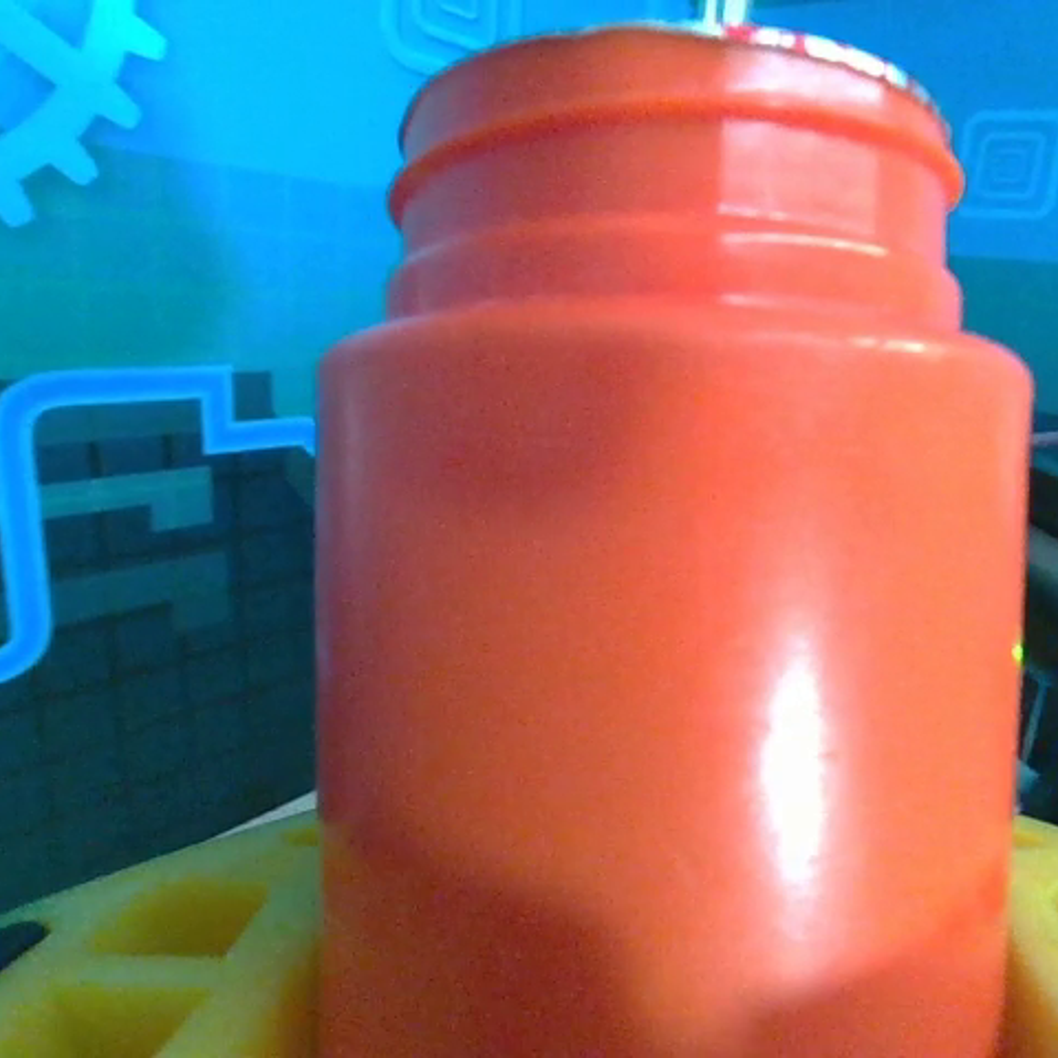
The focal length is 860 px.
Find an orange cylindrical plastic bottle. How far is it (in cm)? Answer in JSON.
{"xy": [673, 457], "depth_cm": 4.9}
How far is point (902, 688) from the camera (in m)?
0.054
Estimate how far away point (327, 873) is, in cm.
6.2
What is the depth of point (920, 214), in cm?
6.2
